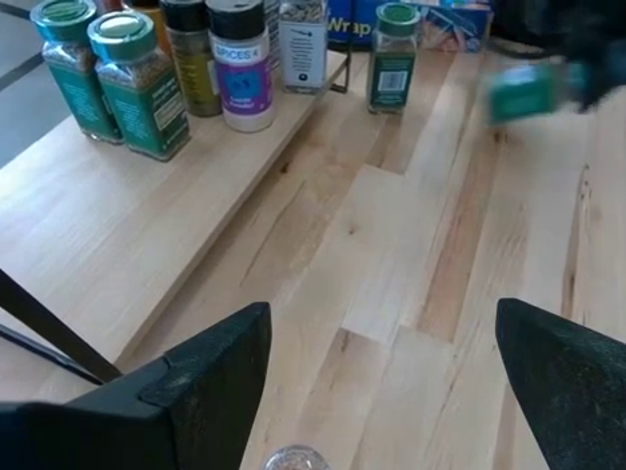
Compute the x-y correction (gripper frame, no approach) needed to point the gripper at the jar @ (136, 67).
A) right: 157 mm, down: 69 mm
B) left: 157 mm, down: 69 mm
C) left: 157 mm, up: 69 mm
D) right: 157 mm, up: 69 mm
C)

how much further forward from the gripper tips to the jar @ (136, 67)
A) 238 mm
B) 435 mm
A)

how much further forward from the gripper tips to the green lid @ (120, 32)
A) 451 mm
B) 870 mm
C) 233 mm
C)

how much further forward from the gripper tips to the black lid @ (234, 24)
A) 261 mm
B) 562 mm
A)

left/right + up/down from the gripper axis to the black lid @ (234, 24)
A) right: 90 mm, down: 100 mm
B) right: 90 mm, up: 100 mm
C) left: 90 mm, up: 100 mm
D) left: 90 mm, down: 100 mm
C)

